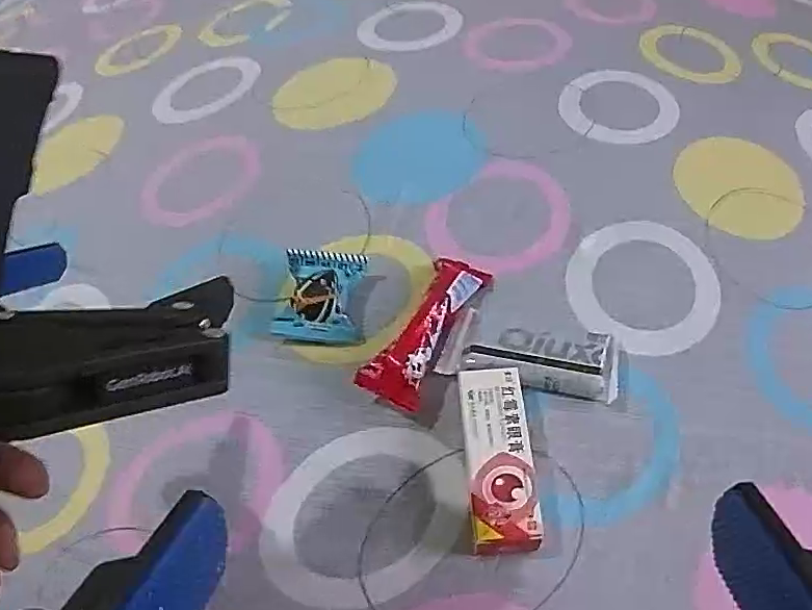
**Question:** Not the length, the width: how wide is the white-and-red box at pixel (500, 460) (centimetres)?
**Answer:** 3.5 cm.

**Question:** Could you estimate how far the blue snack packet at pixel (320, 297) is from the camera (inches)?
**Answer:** 14.9 in.

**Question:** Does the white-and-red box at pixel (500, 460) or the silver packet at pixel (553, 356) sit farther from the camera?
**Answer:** The silver packet.

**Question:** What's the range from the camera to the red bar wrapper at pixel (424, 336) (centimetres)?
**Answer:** 36.2 cm.

